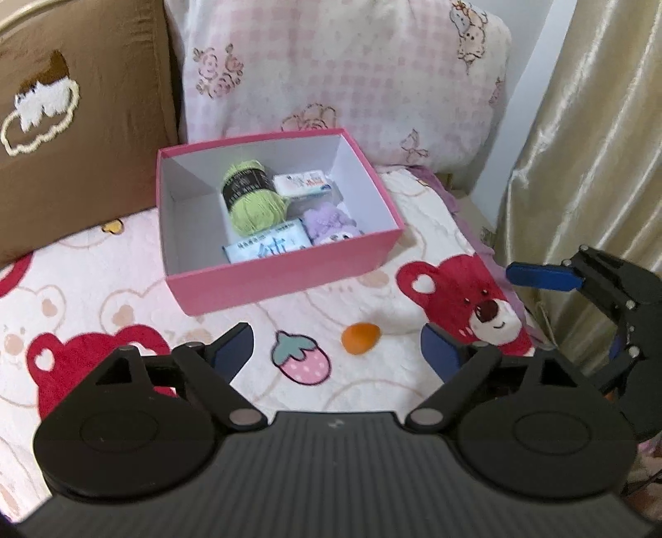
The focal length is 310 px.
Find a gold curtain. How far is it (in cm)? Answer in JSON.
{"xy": [588, 145], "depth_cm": 50.4}
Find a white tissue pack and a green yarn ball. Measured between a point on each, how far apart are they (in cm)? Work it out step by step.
White tissue pack: pixel (304, 184), depth ≈ 45.5 cm
Green yarn ball: pixel (253, 195), depth ≈ 40.1 cm
Gap in the image plane ≈ 7.0 cm
Depth gap = 45.5 − 40.1 = 5.4 cm
Total distance = √(gap in the image plane² + depth gap²) = √(7.0² + 5.4²) = 8.8 cm
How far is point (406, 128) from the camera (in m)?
0.532
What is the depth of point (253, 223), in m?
0.408
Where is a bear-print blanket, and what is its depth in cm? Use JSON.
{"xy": [104, 298], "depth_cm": 34.4}
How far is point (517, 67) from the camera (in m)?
0.680
